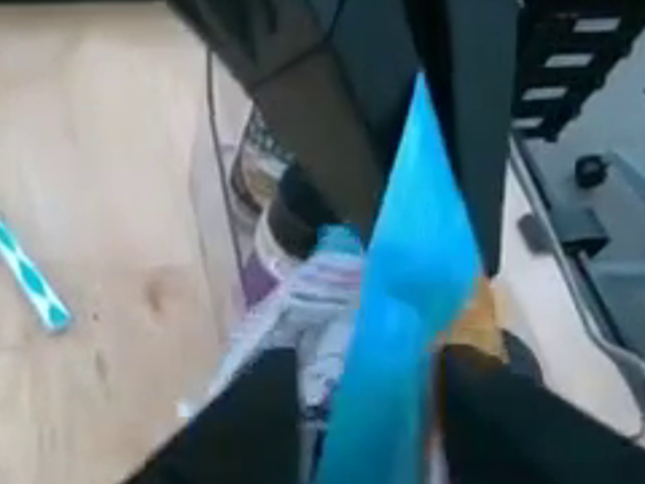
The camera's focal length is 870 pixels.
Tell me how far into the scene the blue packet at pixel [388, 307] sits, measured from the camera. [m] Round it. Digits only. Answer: 0.11
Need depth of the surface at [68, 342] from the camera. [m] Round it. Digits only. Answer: 0.42
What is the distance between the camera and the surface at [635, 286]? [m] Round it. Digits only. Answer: 1.62
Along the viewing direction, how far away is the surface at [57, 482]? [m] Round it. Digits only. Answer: 0.39
